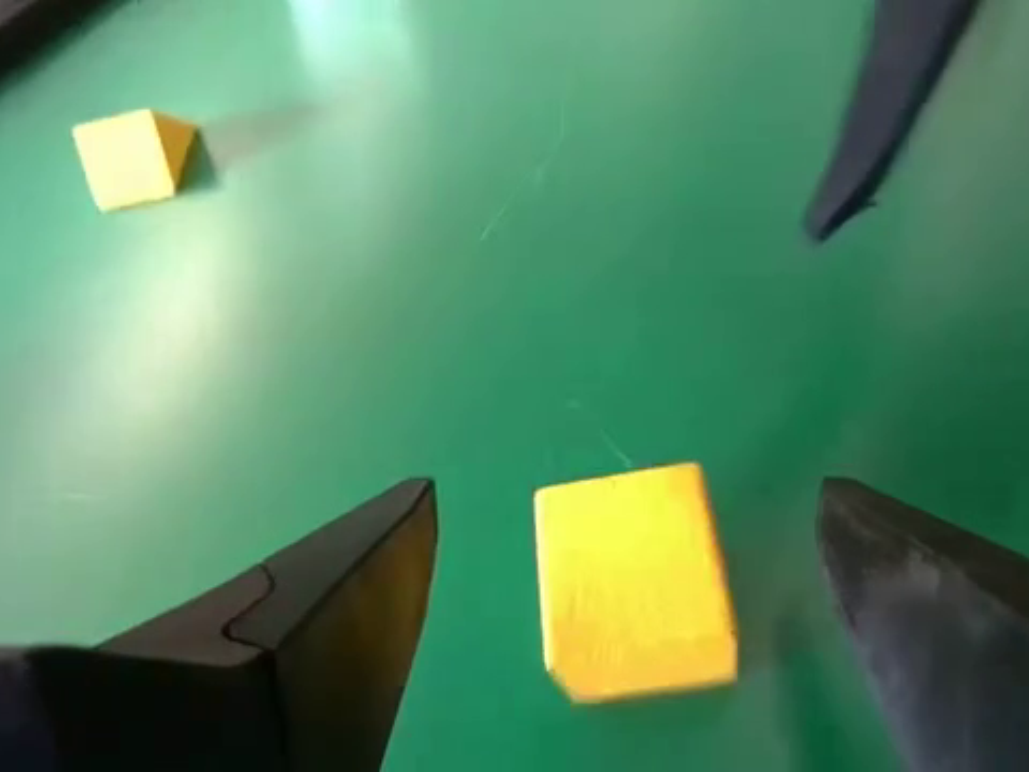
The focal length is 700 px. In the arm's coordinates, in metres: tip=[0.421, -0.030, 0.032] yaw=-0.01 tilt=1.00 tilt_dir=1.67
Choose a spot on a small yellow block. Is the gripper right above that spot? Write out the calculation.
Small yellow block: at (631, 580)
Going straight down, the gripper lands at: (636, 520)
Offset right in the image ~ -0.002 m
Offset up in the image ~ -0.009 m
Image right, in the arm's axes = (cos(yaw), sin(yaw)) = (cos(-0.01), sin(-0.01)) = (1.000, -0.010)
Image up, in the arm's axes = (-sin(yaw), cos(yaw)) = (0.010, 1.000)
Move = offset right * image right + offset up * image up = -0.002 * (1.000, -0.010) + (-0.009) * (0.010, 1.000) = (-0.002, -0.009) m
Goal = tip + move = (0.421, -0.030) + (-0.002, -0.009) = (0.419, -0.039) m
Distance to move = sqrt((-0.002)**2 + (-0.009)**2) = 0.009 m
Lined up (within 0.02 m)? 0.009 < 0.02, so yes
